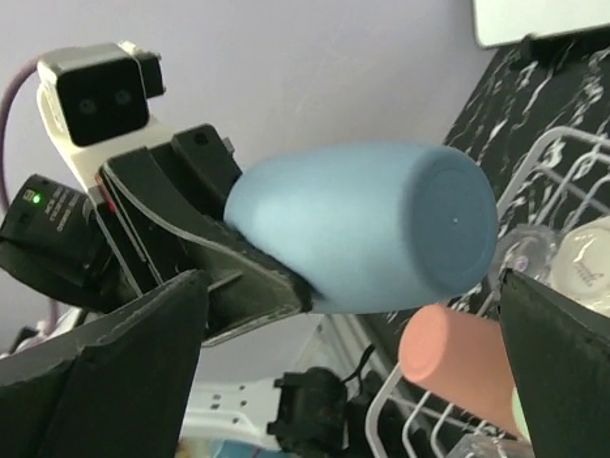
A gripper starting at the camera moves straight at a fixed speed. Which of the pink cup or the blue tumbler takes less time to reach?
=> The blue tumbler.
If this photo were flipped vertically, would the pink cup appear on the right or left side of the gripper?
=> Right.
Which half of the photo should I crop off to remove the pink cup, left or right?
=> Right.
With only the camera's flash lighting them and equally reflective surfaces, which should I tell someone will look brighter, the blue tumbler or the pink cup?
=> The blue tumbler.
